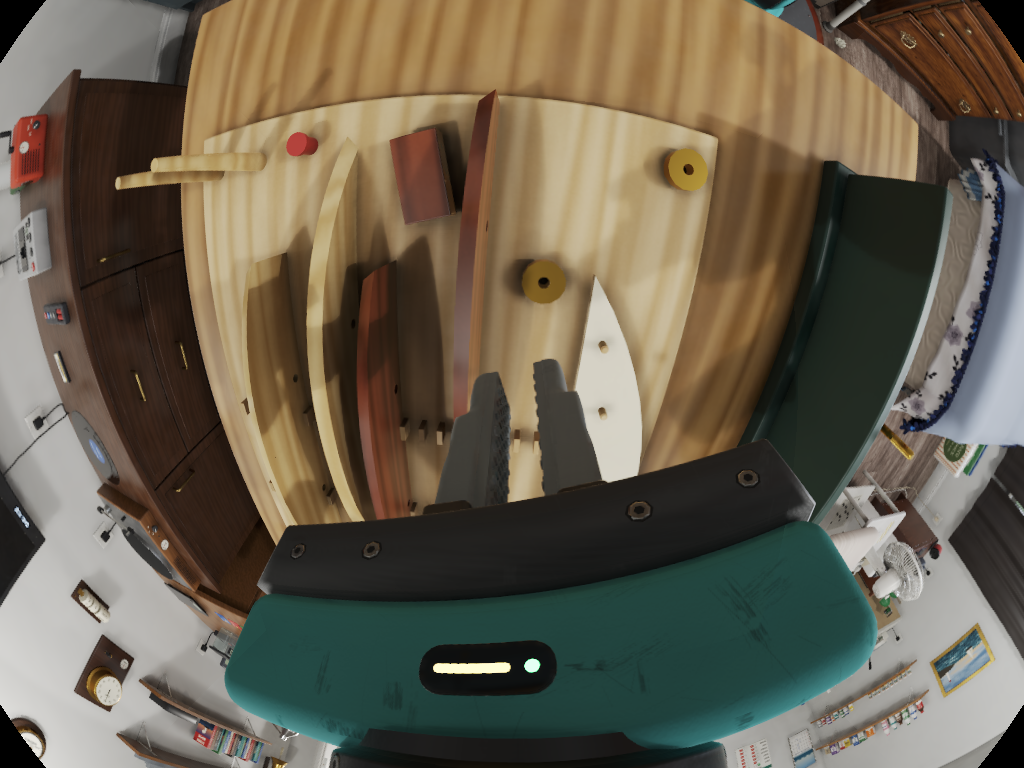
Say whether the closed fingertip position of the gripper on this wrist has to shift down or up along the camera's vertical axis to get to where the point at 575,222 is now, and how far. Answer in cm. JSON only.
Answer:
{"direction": "up", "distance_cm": 9.2}

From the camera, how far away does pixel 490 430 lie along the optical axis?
0.369 feet

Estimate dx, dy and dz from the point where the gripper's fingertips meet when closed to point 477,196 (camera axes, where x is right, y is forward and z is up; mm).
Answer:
(-19, -10, 82)

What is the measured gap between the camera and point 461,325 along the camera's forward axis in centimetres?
16.6

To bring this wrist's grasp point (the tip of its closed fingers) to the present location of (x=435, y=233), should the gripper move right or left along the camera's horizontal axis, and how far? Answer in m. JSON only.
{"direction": "left", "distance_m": 0.048}

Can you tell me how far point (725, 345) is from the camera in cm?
22.7

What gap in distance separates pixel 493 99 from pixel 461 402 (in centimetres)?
15.2

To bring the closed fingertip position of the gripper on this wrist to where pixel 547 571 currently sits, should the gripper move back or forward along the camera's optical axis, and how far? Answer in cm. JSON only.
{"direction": "back", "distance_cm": 10.2}

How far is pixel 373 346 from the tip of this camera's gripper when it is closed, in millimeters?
87

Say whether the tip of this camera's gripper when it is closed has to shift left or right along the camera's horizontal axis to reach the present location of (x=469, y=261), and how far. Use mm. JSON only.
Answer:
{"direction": "left", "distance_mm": 22}

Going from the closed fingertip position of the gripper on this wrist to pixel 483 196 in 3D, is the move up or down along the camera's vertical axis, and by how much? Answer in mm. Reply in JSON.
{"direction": "up", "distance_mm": 87}

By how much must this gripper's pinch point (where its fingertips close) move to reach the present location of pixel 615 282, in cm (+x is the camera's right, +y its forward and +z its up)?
(5.8, 5.2, 6.1)

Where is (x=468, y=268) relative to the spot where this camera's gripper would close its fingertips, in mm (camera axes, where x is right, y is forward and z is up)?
(-23, 1, 52)

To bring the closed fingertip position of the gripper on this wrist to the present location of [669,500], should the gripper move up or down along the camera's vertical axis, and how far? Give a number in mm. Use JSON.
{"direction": "down", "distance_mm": 19}

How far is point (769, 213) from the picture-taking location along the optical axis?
18.0cm

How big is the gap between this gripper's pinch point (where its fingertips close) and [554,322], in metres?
0.079

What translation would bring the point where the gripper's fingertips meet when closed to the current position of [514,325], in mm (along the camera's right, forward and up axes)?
(-2, 68, 37)

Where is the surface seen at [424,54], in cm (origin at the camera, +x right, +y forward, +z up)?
(-5.1, 14.7, 19.3)

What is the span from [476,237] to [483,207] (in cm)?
2.2
